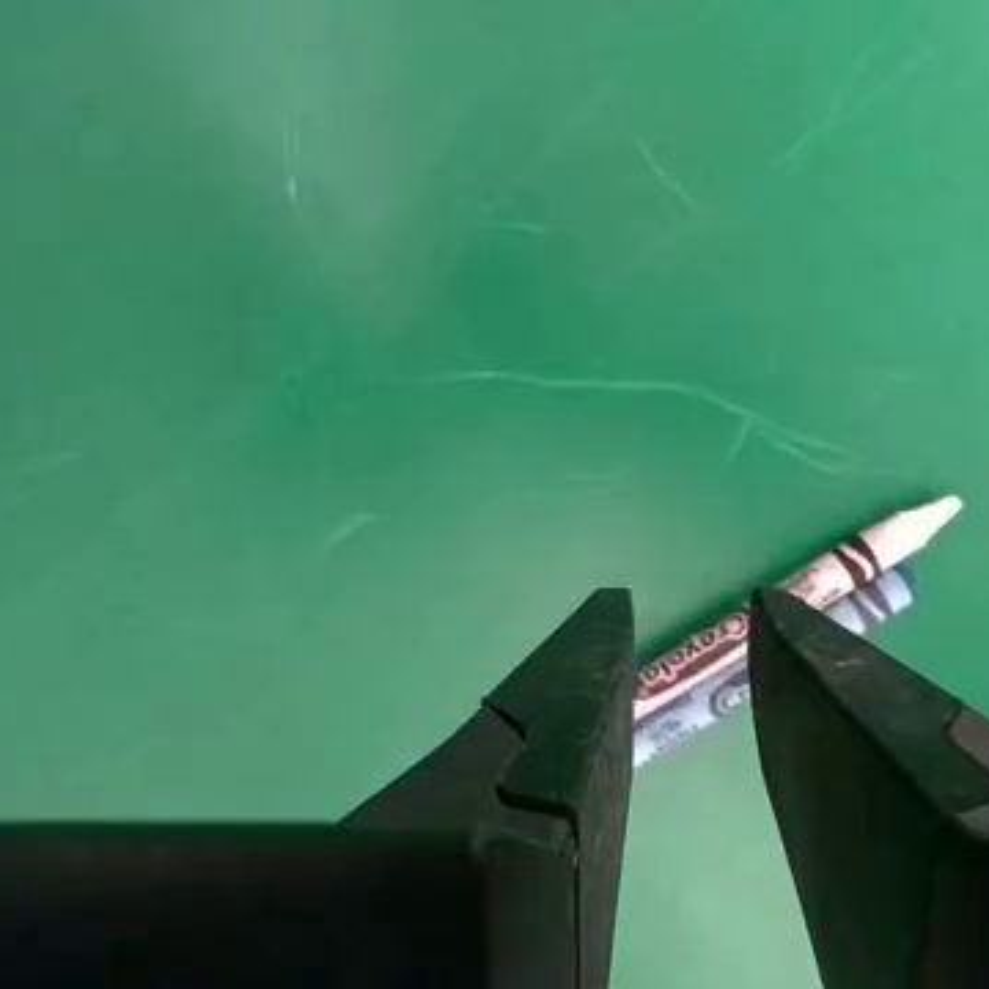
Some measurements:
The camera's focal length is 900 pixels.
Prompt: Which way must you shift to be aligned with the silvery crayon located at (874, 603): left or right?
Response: Right

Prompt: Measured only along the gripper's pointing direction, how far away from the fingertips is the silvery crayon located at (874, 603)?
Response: About 0.063 m

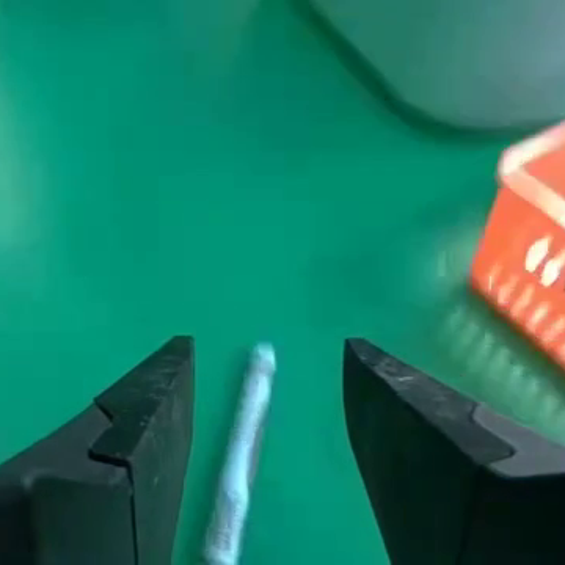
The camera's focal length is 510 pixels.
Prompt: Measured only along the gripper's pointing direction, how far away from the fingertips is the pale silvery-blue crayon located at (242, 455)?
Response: About 0.024 m

